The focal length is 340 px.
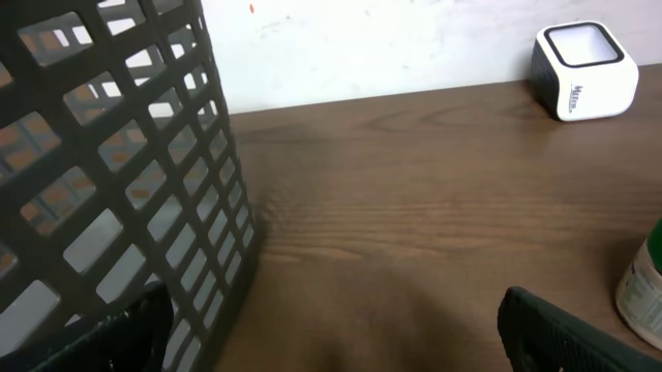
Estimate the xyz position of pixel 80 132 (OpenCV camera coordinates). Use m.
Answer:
(-0.097, -0.021, 0.127)

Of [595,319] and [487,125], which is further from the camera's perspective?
[487,125]

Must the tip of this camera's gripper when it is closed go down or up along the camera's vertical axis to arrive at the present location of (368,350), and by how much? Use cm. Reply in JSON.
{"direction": "down", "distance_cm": 8.8}

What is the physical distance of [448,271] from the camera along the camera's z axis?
11.36 inches

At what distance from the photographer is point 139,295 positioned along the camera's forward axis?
0.086m

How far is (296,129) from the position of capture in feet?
1.761

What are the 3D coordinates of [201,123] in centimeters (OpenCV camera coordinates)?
(-8.6, -4.1, 21.7)

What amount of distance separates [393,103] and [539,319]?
50.5cm

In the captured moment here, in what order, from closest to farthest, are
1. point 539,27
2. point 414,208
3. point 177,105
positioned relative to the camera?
1. point 177,105
2. point 414,208
3. point 539,27

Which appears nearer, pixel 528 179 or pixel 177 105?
pixel 177 105

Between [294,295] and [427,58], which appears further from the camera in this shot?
[427,58]

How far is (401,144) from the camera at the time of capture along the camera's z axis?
0.456 meters

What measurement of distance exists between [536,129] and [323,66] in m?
0.334

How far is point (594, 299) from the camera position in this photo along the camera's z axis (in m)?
0.249

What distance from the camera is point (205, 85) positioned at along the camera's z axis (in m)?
0.213

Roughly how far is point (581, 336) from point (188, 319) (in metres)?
0.202

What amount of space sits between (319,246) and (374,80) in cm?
34.7

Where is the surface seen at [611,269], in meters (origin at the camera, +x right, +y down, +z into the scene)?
(0.223, 0.066, 0.266)

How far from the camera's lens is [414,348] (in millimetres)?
243

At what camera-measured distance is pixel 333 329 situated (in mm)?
265

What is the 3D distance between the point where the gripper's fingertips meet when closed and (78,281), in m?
0.103

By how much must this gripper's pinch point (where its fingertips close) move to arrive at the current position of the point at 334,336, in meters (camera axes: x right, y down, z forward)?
(0.002, 0.083, 0.165)

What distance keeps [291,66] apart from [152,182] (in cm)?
44.0

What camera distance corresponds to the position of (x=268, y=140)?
1.720ft

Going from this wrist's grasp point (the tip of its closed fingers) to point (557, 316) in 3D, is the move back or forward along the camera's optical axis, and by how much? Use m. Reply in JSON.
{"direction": "back", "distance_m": 0.022}

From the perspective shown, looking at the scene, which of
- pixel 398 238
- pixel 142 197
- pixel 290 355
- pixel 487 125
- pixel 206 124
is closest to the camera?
pixel 142 197

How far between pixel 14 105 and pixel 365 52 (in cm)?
50.1
